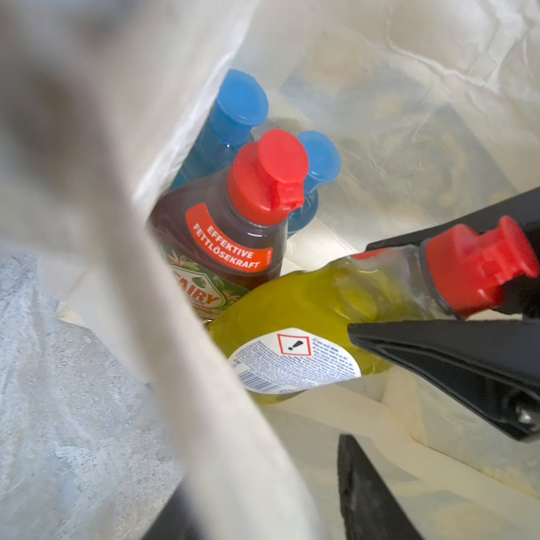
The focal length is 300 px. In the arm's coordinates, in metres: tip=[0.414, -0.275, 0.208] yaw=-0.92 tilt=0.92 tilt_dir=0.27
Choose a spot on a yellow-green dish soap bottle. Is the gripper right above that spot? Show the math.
Yellow-green dish soap bottle: pixel (306, 303)
Spot straight below the gripper: (182, 414)
Error right in the image ≈ 0.022 m
Error up in the image ≈ 0.051 m
Image right, in the arm's axes = (cos(yaw), sin(yaw)) = (cos(-0.92), sin(-0.92)) = (0.606, -0.796)
Image up, in the arm's axes = (-sin(yaw), cos(yaw)) = (0.796, 0.606)
Move = error right × image right + error up × image up = 0.022 × (0.606, -0.796) + 0.051 × (0.796, 0.606) = (0.054, 0.013) m
New position = tip + move = (0.414, -0.275) + (0.054, 0.013) = (0.468, -0.262) m
Length of the move = √(0.054² + 0.013²) = 0.056 m
Lined up (within 0.02 m)? 0.056 ≥ 0.02, so no
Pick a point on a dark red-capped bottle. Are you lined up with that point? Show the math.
Dark red-capped bottle: pixel (231, 243)
Spot straight below the gripper: (182, 414)
Error right in the image ≈ -0.014 m, after correcting for the viewing angle (in raw pixels, the point is right of the landing spot)
Error up in the image ≈ 0.075 m
Image right, in the arm's axes = (cos(yaw), sin(yaw)) = (cos(-0.92), sin(-0.92)) = (0.606, -0.796)
Image up, in the arm's axes = (-sin(yaw), cos(yaw)) = (0.796, 0.606)
Move = error right × image right + error up × image up = -0.014 × (0.606, -0.796) + 0.075 × (0.796, 0.606) = (0.051, 0.057) m
New position = tip + move = (0.414, -0.275) + (0.051, 0.057) = (0.465, -0.218) m
Length of the move = √(0.051² + 0.057²) = 0.076 m
Lined up (within 0.02 m)? 0.076 ≥ 0.02, so no
